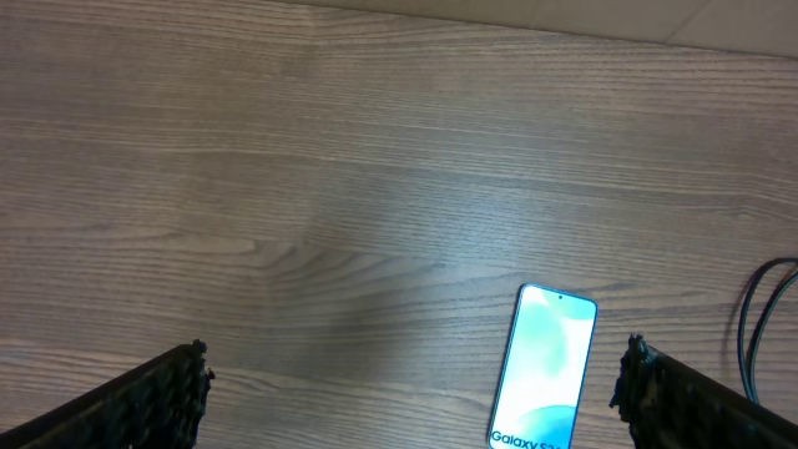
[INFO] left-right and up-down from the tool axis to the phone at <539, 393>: Right by 130 mm; down by 235 mm.
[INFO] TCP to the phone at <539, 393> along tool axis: 199 mm.
